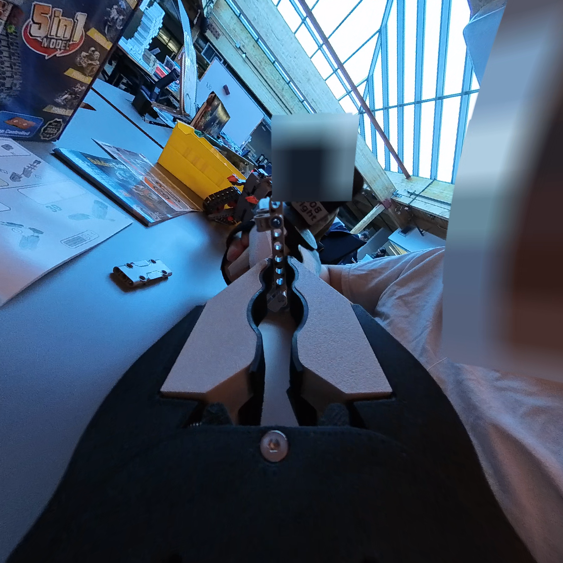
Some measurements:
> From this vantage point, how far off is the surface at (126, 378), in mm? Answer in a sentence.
The surface at (126, 378) sits 68 millimeters from the camera.
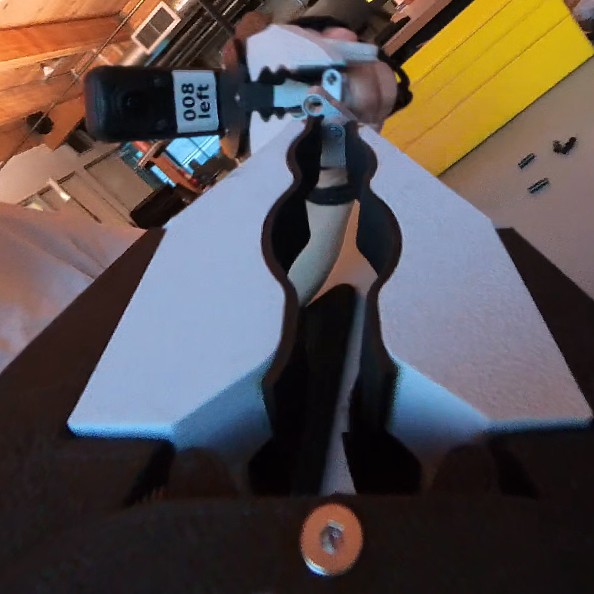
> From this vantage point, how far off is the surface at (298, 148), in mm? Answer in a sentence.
The surface at (298, 148) sits 115 millimeters from the camera.
